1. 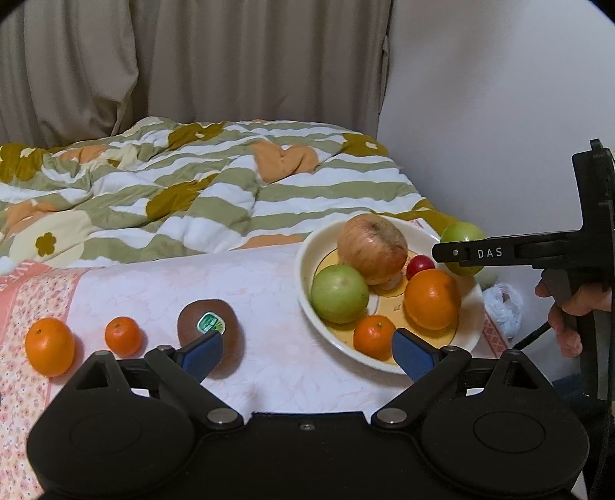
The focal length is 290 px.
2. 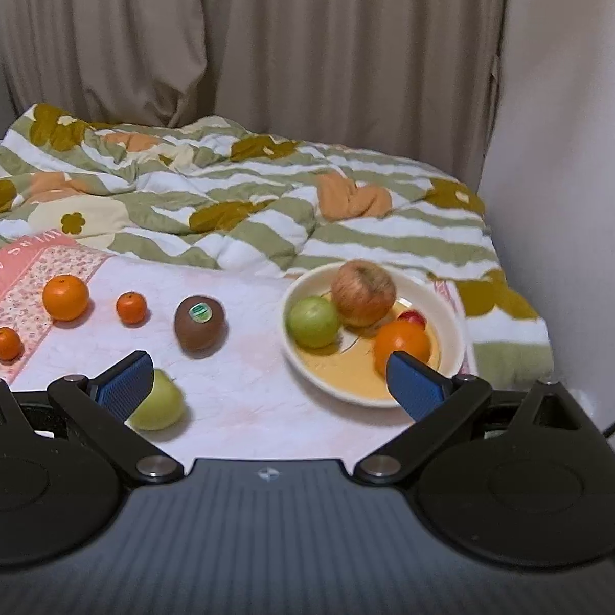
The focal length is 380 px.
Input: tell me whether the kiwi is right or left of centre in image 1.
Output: left
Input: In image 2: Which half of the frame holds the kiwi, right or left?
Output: left
